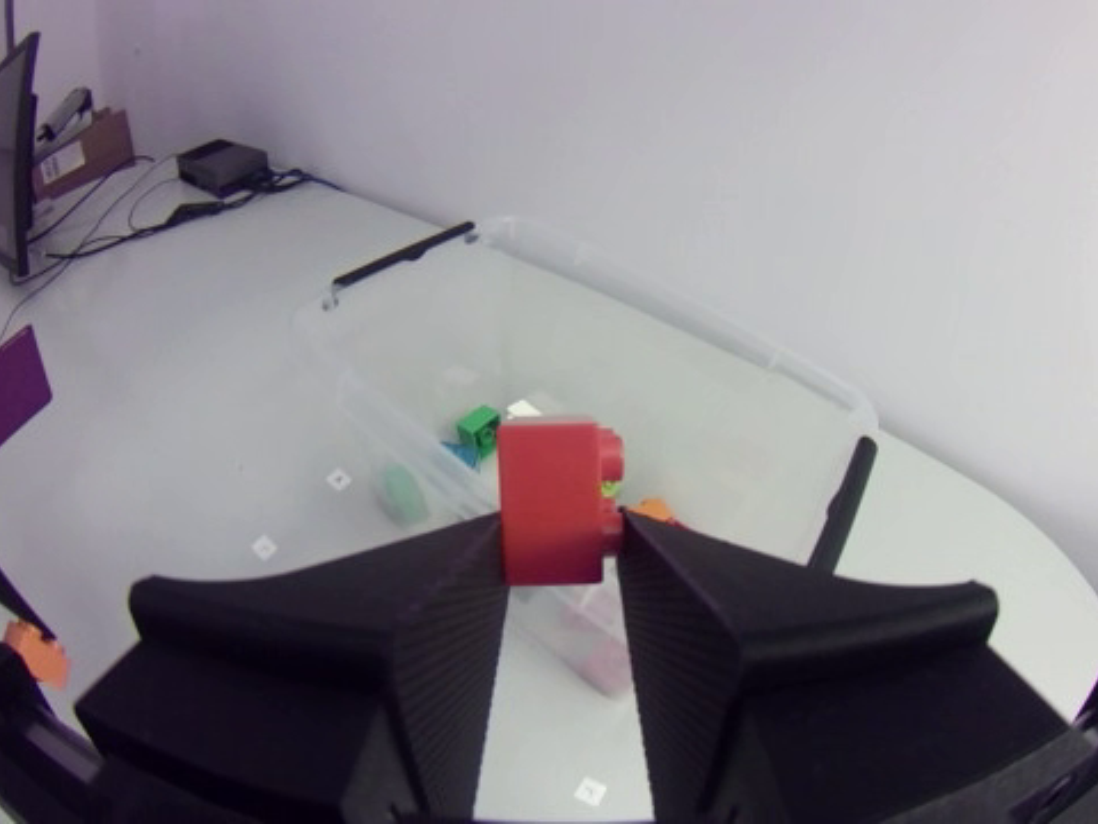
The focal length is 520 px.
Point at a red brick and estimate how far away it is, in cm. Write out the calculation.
Location: (557, 497)
Edge pixels: (560, 420), (560, 584)
Size in pixels = 584 - 420 = 164 px
Real size ~ 3.1 cm
Distance from the camera = focal length * real size / size in pixels = 520 * 3.1 / 164 = 9.8 cm
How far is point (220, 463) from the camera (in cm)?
37.0
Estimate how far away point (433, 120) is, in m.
0.61
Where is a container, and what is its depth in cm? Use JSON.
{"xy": [687, 321], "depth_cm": 30.7}
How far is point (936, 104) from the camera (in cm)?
32.4
